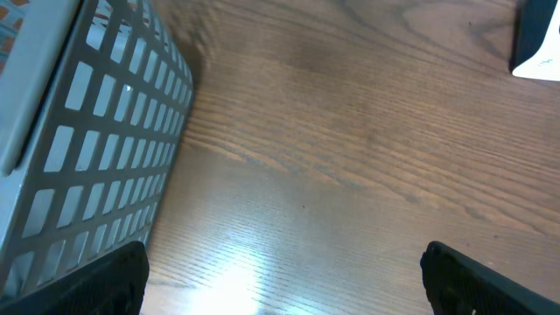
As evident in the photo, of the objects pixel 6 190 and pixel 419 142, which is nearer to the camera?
pixel 6 190

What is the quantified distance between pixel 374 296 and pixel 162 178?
319mm

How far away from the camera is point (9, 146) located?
130 mm

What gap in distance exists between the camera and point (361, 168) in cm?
38.7

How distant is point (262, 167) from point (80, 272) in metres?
0.319

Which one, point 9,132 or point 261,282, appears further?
point 261,282

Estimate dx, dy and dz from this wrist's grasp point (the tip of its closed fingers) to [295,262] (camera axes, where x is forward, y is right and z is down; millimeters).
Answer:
(289, 20, 108)

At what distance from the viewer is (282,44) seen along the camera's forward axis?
0.397 m

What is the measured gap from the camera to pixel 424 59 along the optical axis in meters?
0.391

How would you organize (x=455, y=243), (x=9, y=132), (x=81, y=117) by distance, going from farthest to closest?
(x=455, y=243)
(x=81, y=117)
(x=9, y=132)

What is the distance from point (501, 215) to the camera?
379 mm

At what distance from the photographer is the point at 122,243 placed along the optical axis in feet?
0.937

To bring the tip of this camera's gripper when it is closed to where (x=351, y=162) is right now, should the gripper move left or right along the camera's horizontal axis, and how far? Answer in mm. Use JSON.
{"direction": "right", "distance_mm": 96}

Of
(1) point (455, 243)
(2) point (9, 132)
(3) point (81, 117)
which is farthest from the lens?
(1) point (455, 243)

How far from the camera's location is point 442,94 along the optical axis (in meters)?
0.388

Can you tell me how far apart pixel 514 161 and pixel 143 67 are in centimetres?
46.0

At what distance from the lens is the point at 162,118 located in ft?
0.969

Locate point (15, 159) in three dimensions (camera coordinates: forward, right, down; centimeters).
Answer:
(13.3, -12.6, 0.1)

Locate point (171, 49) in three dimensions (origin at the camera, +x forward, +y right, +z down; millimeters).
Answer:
(274, -106, -105)

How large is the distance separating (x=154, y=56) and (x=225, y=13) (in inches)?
8.05

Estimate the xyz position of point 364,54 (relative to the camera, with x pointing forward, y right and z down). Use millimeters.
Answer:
(393, 115, -144)

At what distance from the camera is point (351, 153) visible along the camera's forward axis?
38.8 cm

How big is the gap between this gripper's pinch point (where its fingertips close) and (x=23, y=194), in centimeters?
13.5

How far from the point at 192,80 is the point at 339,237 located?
0.288 m

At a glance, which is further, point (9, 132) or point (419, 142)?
point (419, 142)

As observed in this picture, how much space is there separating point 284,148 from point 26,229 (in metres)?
0.283

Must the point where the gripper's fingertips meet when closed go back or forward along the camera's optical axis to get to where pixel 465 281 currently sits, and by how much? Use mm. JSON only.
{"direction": "back", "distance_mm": 25}
